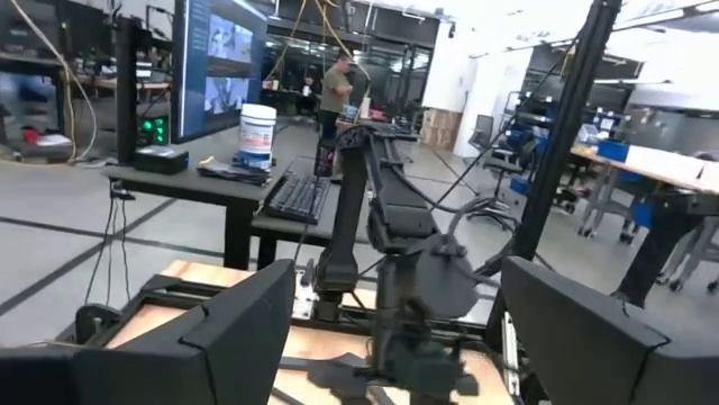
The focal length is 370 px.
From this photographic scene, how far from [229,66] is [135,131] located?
342mm

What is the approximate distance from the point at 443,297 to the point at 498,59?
644.3 centimetres

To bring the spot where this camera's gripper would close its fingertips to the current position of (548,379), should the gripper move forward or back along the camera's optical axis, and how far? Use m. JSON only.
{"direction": "back", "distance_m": 0.026}

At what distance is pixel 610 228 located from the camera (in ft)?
17.322

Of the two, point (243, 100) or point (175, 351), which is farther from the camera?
point (243, 100)

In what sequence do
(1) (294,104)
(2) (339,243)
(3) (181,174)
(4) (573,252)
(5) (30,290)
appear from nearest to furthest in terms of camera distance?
1. (2) (339,243)
2. (3) (181,174)
3. (5) (30,290)
4. (4) (573,252)
5. (1) (294,104)

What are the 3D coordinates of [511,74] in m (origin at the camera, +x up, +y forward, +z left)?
(2.140, 5.903, -2.437)

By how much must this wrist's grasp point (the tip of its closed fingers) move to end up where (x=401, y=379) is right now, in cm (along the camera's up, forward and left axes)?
(-15.8, 26.0, -3.0)

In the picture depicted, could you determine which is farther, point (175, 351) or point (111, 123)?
point (111, 123)

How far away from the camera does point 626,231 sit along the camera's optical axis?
4.776 m

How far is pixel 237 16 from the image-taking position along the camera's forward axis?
1.134m

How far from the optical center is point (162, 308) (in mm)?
718

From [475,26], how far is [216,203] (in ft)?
19.723

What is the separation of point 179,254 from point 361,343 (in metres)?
2.307

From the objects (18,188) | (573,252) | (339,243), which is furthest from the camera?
(573,252)

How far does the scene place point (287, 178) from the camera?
1379 millimetres

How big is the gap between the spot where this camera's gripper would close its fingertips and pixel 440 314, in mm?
244

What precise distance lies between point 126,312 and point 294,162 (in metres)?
1.010

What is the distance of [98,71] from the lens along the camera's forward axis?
4.049m

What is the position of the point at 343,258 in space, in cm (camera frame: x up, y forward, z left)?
(-10.3, 72.0, 3.8)

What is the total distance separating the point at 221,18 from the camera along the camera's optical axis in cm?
102.9

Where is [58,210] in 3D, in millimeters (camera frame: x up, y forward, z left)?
(-40, 2914, 2460)

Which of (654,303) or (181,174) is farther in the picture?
(654,303)

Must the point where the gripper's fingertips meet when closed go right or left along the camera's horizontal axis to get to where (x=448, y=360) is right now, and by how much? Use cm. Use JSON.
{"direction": "right", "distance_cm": 7.6}

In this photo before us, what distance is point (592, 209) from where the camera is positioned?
495.0 centimetres

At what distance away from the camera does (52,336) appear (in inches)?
68.15

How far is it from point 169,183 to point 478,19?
19.947ft
